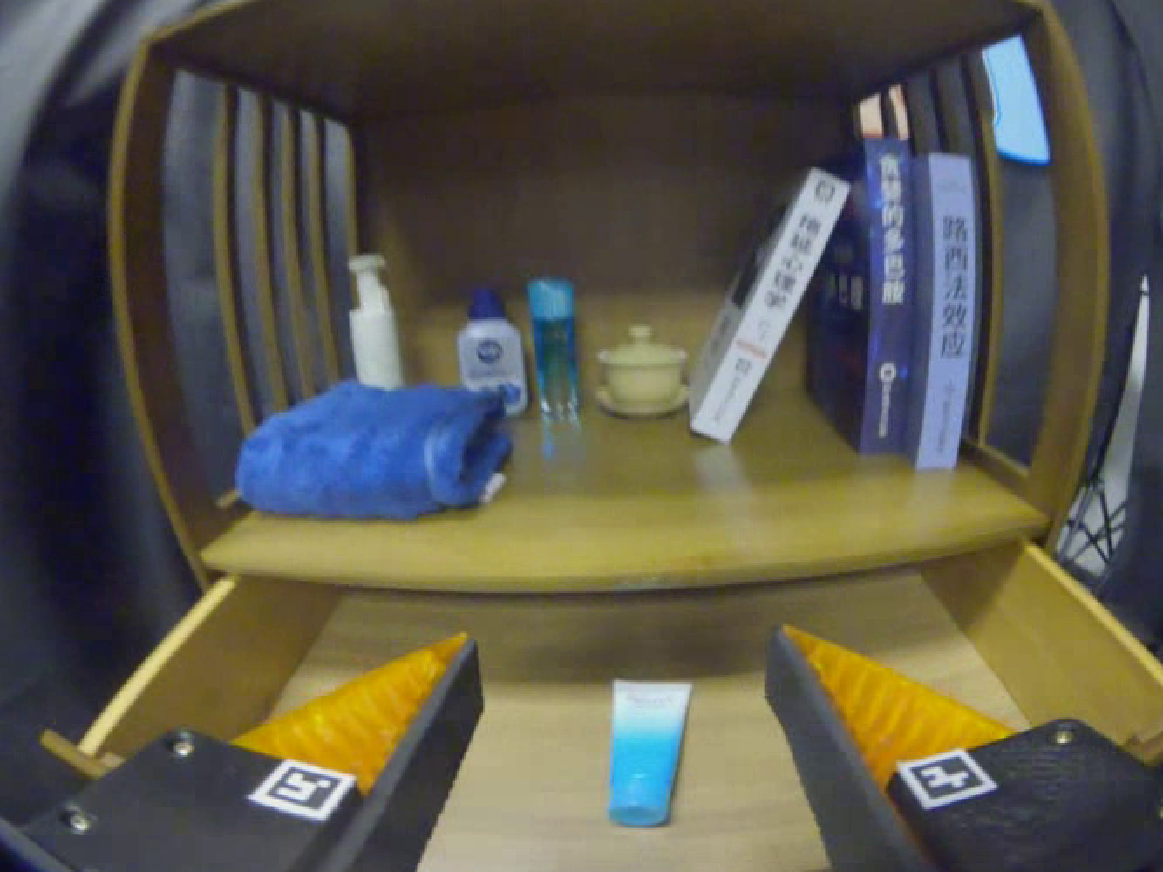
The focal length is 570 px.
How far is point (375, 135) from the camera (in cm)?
49.4
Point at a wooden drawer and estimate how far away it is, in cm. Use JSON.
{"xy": [1067, 639], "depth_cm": 23.0}
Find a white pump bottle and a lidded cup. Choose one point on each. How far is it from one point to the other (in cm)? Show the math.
White pump bottle: at (374, 325), depth ≈ 47.1 cm
Lidded cup: at (644, 372), depth ≈ 49.0 cm
Gap in the image plane ≈ 24.7 cm
Depth gap = 49.0 − 47.1 = 1.9 cm
Total distance = √(gap in the image plane² + depth gap²) = √(24.7² + 1.9²) = 24.8 cm
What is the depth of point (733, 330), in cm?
44.6
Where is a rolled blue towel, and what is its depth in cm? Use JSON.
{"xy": [374, 450], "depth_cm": 31.9}
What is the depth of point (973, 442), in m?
0.371
